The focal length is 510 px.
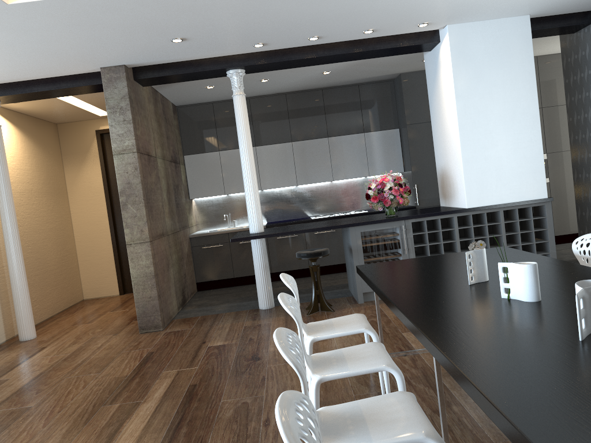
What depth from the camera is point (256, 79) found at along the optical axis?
7.19m

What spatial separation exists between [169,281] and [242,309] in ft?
3.18

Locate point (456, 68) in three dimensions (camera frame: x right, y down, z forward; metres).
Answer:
(1.81, -1.71, 5.73)

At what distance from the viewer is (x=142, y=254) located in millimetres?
5754

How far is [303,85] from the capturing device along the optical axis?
7988 millimetres

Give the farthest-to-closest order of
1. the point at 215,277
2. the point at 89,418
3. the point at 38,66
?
the point at 215,277, the point at 38,66, the point at 89,418

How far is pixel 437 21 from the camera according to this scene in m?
5.52

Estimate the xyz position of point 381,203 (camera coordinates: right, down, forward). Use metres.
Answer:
(1.06, -0.22, 6.32)

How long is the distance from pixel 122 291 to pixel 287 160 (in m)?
3.58

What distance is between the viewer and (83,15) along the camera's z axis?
413 cm

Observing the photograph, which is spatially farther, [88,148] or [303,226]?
[88,148]

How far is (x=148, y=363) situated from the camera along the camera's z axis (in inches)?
182

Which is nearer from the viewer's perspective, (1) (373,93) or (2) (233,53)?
(2) (233,53)

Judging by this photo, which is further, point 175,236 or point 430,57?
point 175,236

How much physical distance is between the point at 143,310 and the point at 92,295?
3.40 metres

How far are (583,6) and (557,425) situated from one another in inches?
230

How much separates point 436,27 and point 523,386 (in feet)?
16.7

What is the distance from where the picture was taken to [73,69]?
5568 millimetres

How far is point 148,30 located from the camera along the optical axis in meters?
4.65

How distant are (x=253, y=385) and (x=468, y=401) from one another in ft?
5.02

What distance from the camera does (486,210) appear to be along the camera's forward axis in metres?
5.87

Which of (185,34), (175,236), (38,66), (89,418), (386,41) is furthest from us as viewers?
(175,236)

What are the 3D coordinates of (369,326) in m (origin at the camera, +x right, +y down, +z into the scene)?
(0.48, 0.68, 3.30)
